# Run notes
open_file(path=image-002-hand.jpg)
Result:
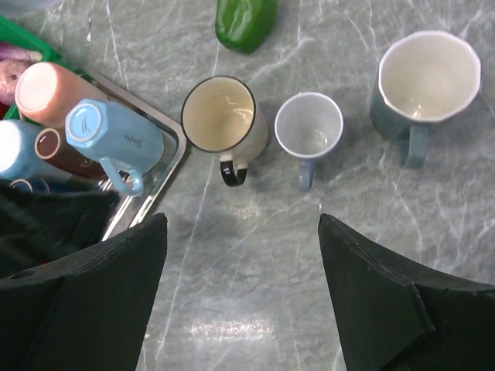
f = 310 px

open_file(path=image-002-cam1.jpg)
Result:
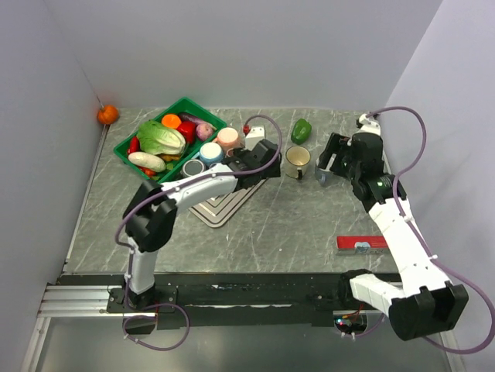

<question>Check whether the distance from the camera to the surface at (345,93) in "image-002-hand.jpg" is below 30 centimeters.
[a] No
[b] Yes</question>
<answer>a</answer>
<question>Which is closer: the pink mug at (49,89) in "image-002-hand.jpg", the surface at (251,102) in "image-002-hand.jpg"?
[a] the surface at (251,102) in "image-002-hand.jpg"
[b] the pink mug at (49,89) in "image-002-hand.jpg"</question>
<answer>a</answer>
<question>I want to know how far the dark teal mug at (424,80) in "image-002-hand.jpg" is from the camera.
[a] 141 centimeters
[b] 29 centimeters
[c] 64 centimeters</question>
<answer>b</answer>
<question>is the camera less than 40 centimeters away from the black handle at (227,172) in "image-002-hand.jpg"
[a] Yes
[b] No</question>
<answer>a</answer>
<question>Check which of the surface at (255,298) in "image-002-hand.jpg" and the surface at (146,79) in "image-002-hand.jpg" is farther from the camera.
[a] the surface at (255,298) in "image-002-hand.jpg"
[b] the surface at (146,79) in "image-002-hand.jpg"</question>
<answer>b</answer>
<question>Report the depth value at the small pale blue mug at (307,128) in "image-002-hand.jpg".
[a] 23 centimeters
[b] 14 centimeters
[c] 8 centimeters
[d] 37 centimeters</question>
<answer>d</answer>
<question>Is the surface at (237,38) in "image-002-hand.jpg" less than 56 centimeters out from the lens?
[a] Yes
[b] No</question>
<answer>a</answer>
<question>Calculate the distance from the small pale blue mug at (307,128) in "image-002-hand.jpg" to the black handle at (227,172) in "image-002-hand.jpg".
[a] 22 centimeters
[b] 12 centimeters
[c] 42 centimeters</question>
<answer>b</answer>
